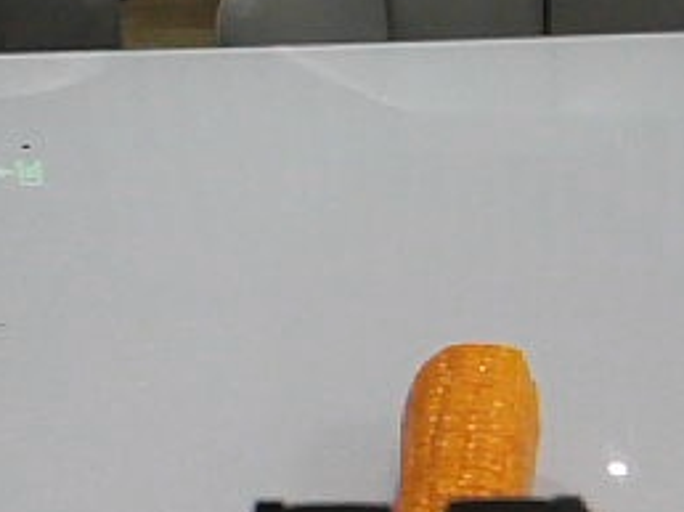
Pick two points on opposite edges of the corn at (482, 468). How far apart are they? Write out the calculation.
Real size ≈ 4.0 cm
Opposite edges: (400, 461), (535, 474)
Apparent size = √((535 − 400)² + (474 − 461)²) = 136 px
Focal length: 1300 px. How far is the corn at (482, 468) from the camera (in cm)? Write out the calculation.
Depth = focal length × real size ÷ apparent size = 1300 × 4.0 ÷ 136 = 38.2 cm
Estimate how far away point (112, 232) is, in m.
0.633
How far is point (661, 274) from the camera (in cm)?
56.2
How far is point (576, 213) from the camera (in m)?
0.623
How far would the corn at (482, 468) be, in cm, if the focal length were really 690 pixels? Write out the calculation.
Depth = focal length × real size ÷ apparent size = 690 × 4.0 ÷ 136 = 20.3 cm
